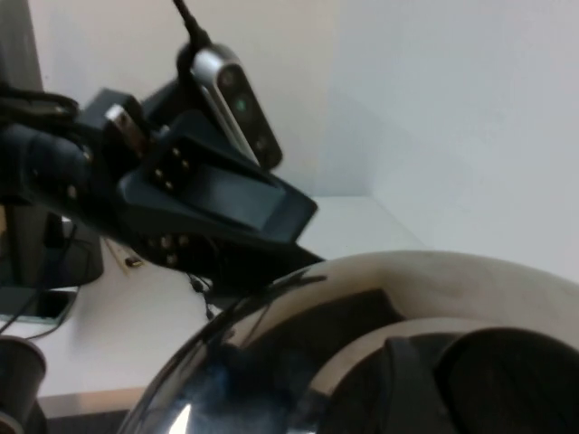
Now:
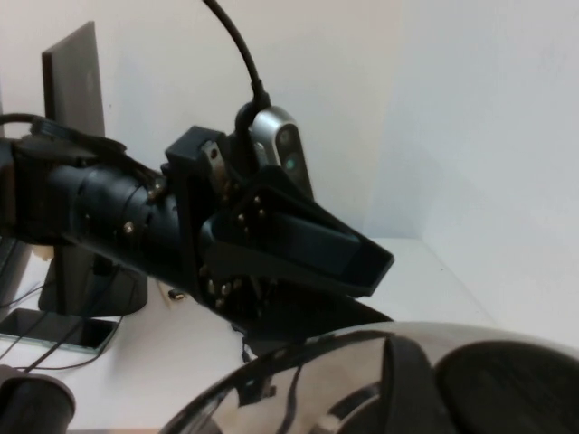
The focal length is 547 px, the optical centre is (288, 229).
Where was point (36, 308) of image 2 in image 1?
out of view
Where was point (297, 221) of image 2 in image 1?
moved
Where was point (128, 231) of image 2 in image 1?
moved
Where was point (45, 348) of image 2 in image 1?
[3, 321]
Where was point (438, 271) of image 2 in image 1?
[388, 225]
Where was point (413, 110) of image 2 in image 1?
[357, 69]
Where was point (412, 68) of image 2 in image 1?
[353, 26]
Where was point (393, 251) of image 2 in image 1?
[345, 209]
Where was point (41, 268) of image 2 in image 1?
out of view
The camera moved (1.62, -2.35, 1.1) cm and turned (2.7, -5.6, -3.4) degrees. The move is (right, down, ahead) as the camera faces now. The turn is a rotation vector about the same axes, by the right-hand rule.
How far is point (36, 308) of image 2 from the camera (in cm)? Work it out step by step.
Same point in image 1: out of view, so can't triangulate
Depth by eye: about 84.8 cm
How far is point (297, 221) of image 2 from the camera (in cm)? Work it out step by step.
Same point in image 1: it moved, so can't triangulate
Depth by eye: about 22.0 cm
